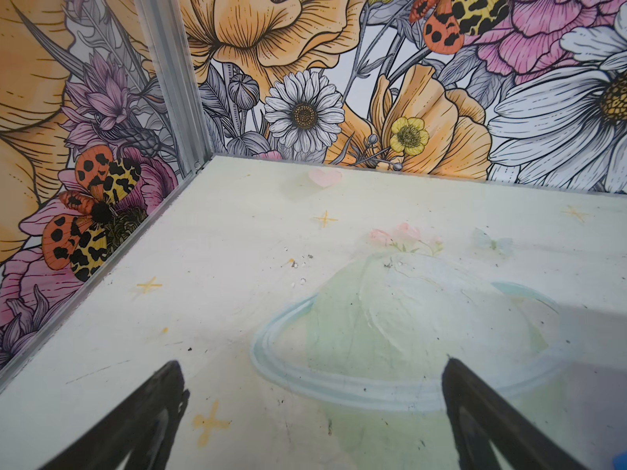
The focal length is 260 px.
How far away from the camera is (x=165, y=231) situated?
307mm

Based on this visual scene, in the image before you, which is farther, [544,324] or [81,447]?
[544,324]

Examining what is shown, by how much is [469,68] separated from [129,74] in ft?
1.438

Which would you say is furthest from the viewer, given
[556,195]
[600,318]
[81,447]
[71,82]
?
[556,195]

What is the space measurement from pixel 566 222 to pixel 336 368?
0.342 m

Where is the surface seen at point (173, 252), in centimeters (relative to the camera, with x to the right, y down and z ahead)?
(-15.0, 1.7, 28.3)

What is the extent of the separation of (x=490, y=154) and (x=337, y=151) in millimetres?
238

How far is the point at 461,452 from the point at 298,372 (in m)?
0.131

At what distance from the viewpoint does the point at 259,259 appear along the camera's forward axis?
27.8 centimetres

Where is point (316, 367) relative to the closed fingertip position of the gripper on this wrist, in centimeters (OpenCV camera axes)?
(0.3, 4.5, 10.7)

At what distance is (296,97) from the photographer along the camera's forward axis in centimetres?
40.3

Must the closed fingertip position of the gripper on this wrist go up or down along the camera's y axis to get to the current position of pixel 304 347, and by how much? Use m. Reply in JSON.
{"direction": "down", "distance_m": 0.036}

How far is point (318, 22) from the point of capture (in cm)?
33.9

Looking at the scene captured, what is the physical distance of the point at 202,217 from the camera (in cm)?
32.7

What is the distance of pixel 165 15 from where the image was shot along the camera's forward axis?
349 mm

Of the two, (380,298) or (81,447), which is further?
(380,298)

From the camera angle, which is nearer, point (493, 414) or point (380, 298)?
point (493, 414)

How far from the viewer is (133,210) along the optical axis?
0.367 metres

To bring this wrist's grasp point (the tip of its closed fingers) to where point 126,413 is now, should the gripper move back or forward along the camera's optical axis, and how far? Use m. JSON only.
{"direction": "back", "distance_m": 0.024}

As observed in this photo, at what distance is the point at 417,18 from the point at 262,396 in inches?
16.28

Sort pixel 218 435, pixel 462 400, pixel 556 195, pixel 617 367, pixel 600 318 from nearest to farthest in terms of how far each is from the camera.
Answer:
pixel 462 400
pixel 218 435
pixel 617 367
pixel 600 318
pixel 556 195

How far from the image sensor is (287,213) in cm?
33.4

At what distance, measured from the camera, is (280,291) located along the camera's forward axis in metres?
0.250

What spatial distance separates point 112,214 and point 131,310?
162 mm

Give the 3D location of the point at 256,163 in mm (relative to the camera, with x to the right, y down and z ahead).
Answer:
(-92, -109, 425)

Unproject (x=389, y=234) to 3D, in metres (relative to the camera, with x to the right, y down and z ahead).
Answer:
(0.089, -0.002, 0.310)

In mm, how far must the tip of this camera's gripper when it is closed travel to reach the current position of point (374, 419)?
115
